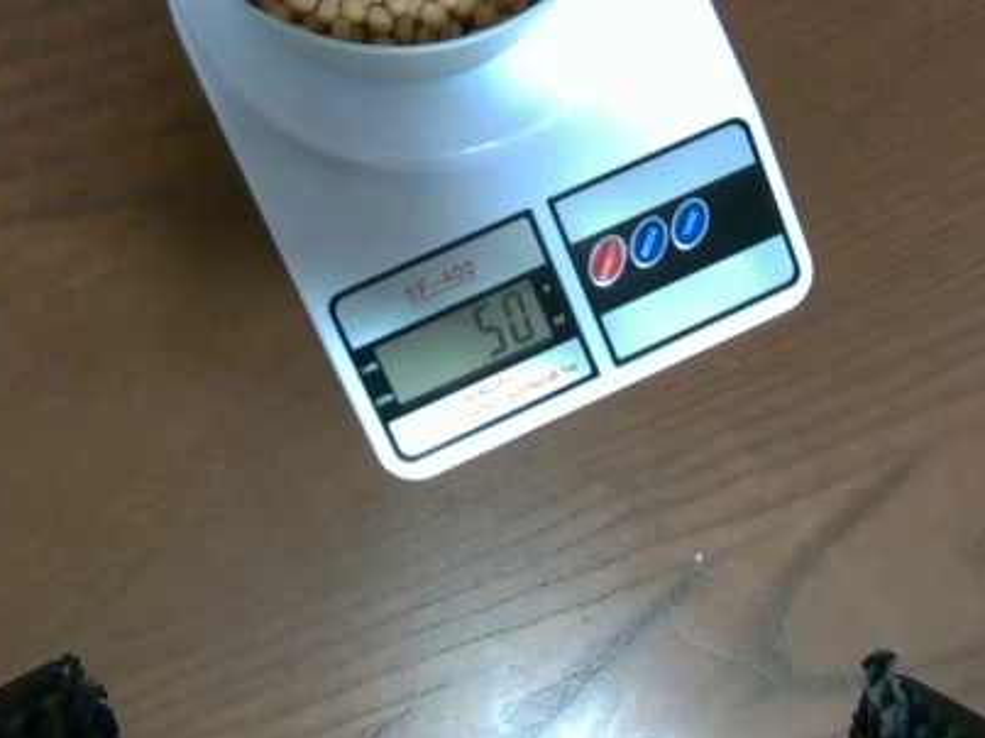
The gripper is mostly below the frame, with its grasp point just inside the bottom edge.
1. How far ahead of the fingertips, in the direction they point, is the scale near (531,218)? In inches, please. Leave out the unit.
6.8
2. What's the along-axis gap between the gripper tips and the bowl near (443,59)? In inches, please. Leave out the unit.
5.4
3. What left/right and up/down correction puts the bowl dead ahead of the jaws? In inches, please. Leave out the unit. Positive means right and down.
[-0.4, -2.8]
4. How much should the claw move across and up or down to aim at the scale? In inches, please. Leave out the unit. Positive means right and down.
[+0.5, -1.1]
